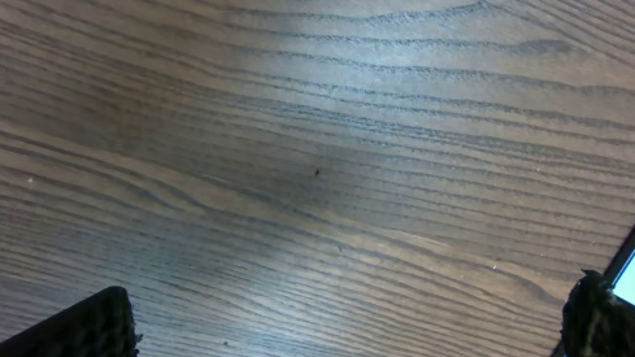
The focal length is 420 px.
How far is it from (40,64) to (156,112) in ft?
0.158

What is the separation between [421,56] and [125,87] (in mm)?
132

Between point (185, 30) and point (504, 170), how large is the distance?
16.6 centimetres

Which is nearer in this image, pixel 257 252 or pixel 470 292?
pixel 257 252

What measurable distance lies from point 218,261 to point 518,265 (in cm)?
16.0

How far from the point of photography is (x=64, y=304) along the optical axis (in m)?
0.204

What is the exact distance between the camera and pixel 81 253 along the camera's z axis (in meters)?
0.199

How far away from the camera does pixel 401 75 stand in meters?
0.193

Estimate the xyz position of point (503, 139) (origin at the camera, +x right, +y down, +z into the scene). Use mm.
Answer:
(94, -20, 208)

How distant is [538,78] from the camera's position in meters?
0.202

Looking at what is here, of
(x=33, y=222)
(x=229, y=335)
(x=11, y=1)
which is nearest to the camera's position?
(x=11, y=1)

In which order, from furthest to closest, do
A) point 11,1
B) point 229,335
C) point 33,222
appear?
point 229,335, point 33,222, point 11,1

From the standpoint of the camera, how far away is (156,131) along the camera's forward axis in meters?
0.188

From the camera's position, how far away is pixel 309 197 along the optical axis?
0.204 m

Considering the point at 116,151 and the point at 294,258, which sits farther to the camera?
the point at 294,258

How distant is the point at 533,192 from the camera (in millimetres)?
218

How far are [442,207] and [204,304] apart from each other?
0.420 feet

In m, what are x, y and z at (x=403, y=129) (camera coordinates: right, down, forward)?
(0.041, -0.024, 0.200)

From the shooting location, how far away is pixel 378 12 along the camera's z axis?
0.606ft

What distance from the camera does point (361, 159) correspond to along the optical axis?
0.662 ft

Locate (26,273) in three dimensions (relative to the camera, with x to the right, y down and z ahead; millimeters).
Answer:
(-132, 43, 198)

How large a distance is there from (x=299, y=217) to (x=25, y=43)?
13.6 cm
